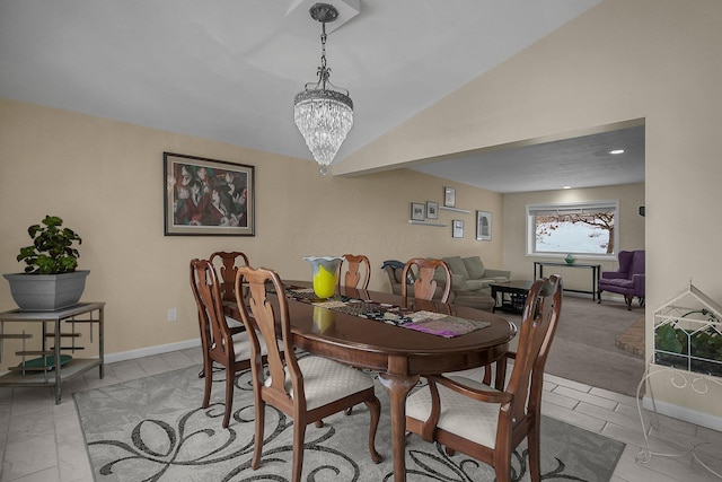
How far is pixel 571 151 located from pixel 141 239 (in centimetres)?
503

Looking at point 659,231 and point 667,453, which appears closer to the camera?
point 667,453

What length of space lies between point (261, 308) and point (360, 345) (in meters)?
0.48

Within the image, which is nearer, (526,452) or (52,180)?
(526,452)

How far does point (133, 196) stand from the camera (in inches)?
128

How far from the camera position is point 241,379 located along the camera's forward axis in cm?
279

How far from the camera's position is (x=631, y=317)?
5336 millimetres

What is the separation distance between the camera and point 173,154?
3.47 meters

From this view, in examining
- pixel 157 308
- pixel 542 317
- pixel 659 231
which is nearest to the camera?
pixel 542 317

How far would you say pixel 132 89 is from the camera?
2.86m

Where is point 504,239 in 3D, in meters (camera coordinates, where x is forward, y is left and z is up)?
(8.48, -3.39, 0.03)

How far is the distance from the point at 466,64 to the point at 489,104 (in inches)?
14.7

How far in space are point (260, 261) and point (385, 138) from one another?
6.47ft

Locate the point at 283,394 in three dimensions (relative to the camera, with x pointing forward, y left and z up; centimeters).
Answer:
(160, 34, -68)

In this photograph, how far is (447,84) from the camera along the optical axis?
3.19 metres

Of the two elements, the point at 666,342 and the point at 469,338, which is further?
the point at 666,342

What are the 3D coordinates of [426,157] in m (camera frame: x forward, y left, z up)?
(3.54, -0.65, 0.82)

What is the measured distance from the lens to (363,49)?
108 inches

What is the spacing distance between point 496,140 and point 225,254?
2584 millimetres

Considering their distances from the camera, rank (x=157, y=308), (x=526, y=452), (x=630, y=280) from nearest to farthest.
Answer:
1. (x=526, y=452)
2. (x=157, y=308)
3. (x=630, y=280)

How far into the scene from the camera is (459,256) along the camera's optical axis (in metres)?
6.60

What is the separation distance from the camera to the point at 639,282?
5.52 meters

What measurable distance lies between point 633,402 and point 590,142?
2.93 metres
